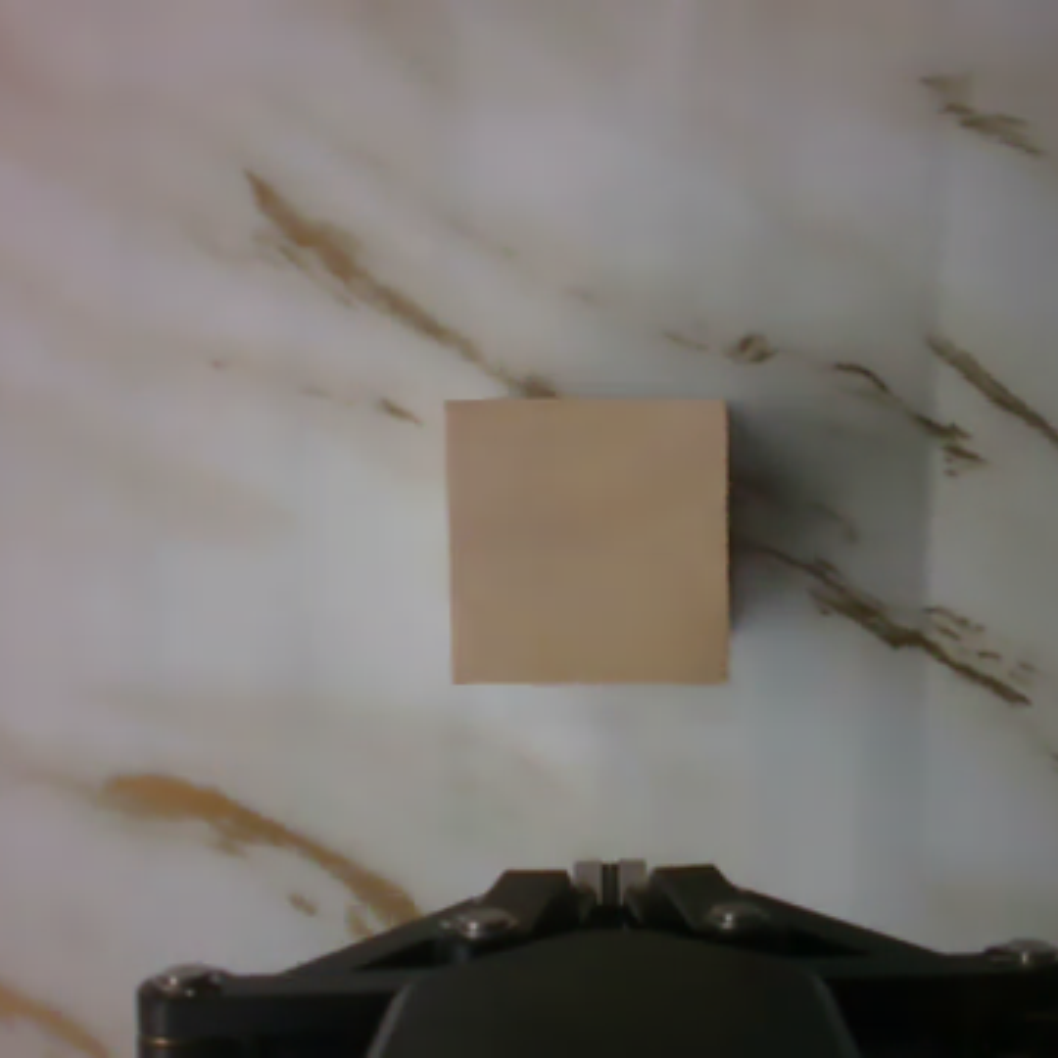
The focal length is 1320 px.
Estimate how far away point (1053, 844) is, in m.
0.33
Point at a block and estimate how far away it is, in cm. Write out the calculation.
Position in the image: (589, 480)
Edge pixels: (587, 401), (587, 683)
Span in pixels = 683 - 401 = 282 px
Physical span: about 5.7 cm
Depth = focal length * physical span / span in pixels = 1320 * 5.7 / 282 = 26.7 cm
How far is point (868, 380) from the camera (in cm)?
31.8
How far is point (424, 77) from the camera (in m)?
0.32
